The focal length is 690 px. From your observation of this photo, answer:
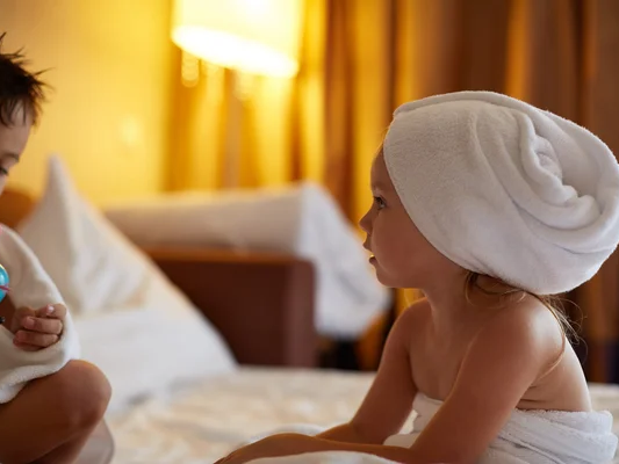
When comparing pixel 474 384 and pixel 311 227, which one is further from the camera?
pixel 311 227

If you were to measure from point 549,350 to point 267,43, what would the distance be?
72.6 inches

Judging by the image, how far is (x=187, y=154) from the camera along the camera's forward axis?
270 centimetres

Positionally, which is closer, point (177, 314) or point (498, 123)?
point (498, 123)

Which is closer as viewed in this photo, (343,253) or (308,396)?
(308,396)

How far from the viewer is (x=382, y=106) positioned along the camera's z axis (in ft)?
7.93

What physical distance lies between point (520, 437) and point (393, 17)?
1956mm

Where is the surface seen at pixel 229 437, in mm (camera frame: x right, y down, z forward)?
(-124, 318, 1074)

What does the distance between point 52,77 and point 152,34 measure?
1339mm

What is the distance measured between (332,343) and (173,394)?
0.98 metres

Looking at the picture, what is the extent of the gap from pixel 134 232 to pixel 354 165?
0.88m

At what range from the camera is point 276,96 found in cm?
270

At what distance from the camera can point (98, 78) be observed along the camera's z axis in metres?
1.72

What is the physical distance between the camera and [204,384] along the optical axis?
59.4 inches

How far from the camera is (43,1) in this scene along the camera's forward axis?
0.82m

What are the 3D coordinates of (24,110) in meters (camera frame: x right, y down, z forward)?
(-0.28, -0.12, 0.70)

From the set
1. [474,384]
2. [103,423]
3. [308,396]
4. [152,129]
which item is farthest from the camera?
[152,129]

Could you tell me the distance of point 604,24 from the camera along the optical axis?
6.62 ft

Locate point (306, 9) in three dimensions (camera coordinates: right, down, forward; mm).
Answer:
(-13, -835, 2606)

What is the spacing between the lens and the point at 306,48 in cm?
263

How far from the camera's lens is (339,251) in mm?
2065

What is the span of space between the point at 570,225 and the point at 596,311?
1.52 meters

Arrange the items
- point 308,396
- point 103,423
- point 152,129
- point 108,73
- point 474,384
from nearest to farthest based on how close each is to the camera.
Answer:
point 474,384 < point 103,423 < point 308,396 < point 108,73 < point 152,129
